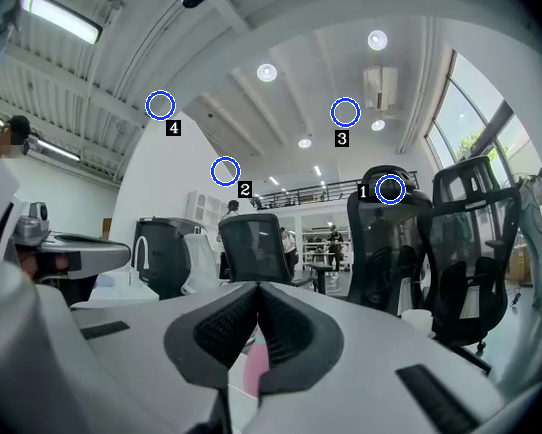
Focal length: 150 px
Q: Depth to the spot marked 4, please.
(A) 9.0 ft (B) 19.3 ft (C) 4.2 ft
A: (C)
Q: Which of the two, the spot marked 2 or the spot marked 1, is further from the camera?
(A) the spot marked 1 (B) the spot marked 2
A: (B)
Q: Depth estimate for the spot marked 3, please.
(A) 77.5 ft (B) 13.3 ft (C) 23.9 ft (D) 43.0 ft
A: (B)
